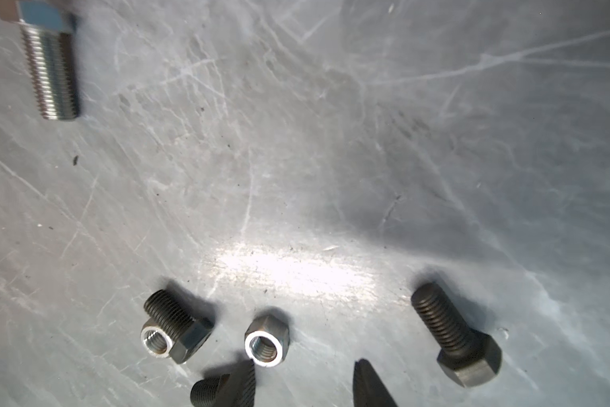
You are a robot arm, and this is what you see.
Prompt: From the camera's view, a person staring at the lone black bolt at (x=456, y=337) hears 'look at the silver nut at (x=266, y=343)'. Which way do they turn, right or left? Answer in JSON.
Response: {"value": "left"}

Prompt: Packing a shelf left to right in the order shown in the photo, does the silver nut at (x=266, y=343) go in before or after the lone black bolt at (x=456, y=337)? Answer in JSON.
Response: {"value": "before"}

